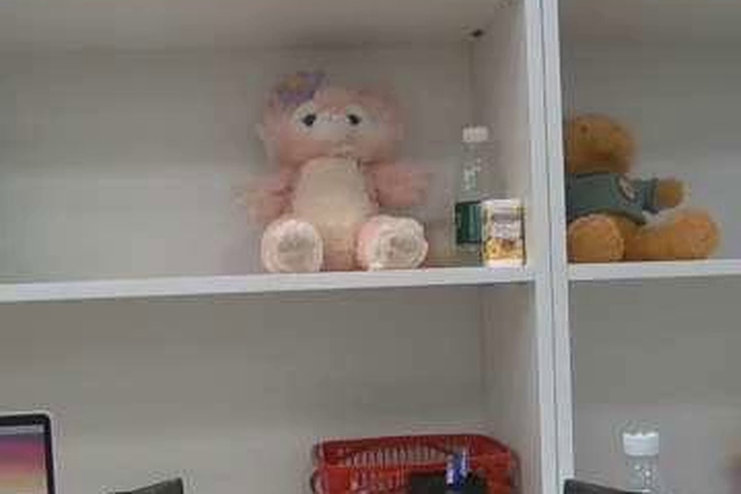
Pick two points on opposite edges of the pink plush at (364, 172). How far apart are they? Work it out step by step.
True size ≈ 18.9 cm
Opposite edges: (276, 172), (425, 172)
Size in pixels = 425 - 276 = 149 px
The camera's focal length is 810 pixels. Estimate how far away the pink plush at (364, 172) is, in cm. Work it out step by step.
Distance = focal length * true size / size in pixels = 810 * 18.9 / 149 = 102.7 cm
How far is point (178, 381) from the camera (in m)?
1.123
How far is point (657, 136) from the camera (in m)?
1.182
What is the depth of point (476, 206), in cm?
100.5
